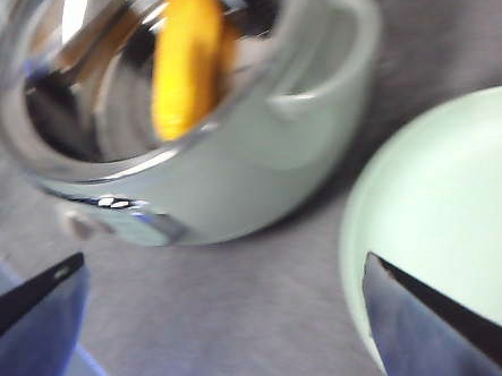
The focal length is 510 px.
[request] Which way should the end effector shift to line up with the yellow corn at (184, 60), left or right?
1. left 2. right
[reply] 1
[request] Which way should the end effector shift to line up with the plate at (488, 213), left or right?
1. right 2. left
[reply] 1
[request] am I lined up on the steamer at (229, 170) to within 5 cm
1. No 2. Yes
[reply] 2
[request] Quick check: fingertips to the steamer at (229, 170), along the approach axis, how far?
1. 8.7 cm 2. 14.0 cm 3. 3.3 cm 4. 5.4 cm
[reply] 2
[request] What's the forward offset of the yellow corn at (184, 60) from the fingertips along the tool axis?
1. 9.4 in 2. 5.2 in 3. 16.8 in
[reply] 1
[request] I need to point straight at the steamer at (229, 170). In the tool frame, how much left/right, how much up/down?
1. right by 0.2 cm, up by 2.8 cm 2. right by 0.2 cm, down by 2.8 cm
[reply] 2
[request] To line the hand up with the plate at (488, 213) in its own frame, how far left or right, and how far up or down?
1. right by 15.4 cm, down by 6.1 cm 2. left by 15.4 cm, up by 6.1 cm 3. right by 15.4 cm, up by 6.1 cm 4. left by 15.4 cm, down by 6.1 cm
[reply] 1
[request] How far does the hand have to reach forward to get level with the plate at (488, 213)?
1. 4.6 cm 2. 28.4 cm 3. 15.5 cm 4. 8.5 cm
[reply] 3
